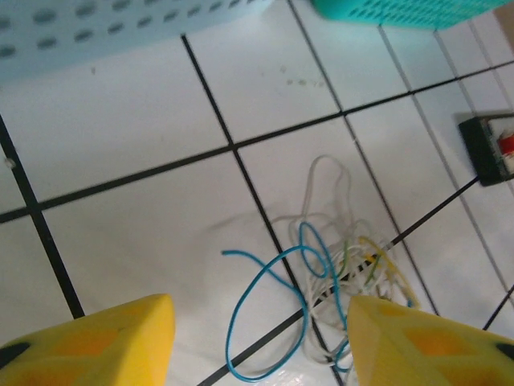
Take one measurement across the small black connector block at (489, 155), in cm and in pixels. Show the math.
Actual size ≈ 6.9 cm
Endpoints: (485, 116), (492, 184)
Apparent size = √((492 - 485)² + (184 - 116)²) = 68 px
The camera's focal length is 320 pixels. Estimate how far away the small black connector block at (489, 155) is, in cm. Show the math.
Distance = focal length · actual size / apparent size = 320 · 6.9 / 68 = 32.5 cm
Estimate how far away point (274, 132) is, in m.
0.20
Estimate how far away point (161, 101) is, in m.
0.17
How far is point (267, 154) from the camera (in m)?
0.19
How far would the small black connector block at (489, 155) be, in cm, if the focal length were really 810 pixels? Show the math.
Distance = focal length · actual size / apparent size = 810 · 6.9 / 68 = 82.2 cm
